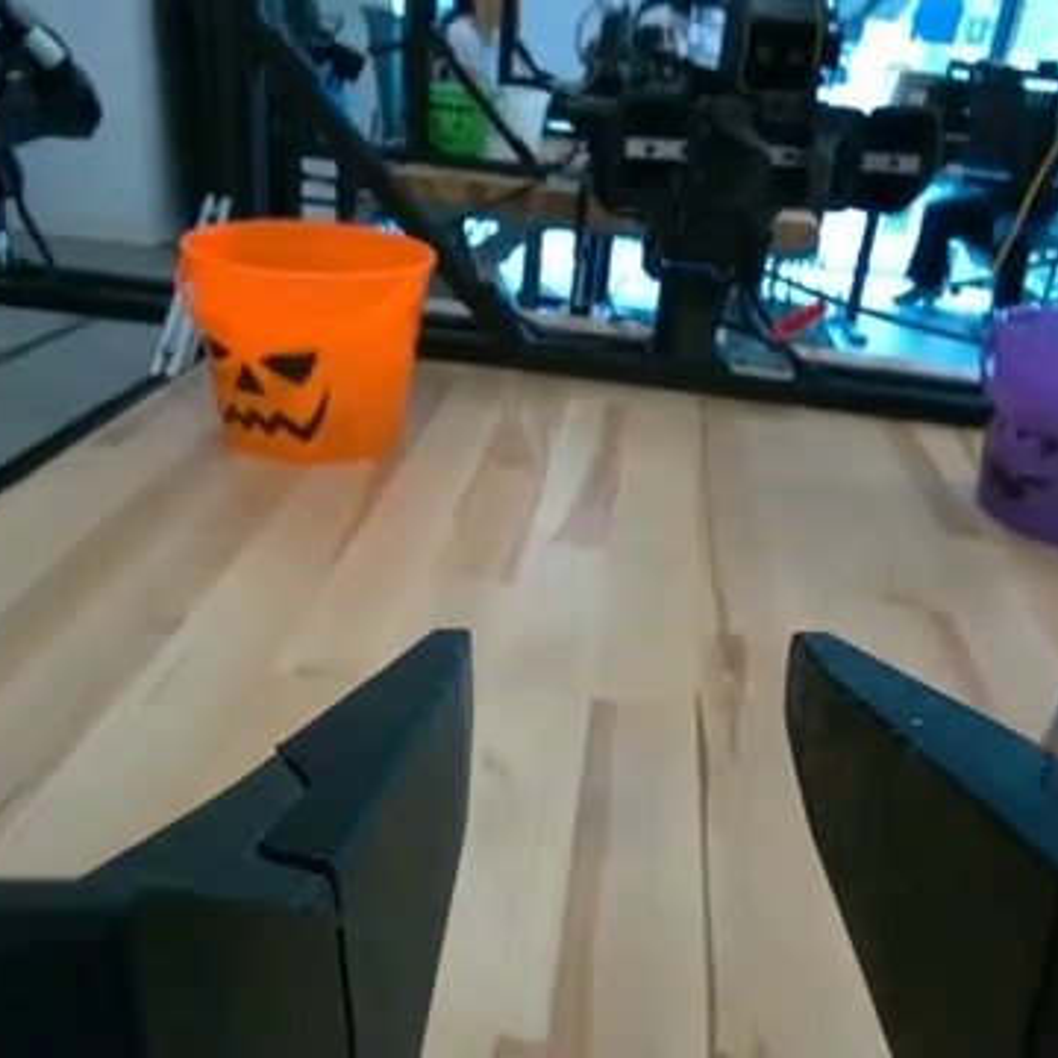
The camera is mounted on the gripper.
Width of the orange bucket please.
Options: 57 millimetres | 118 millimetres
118 millimetres
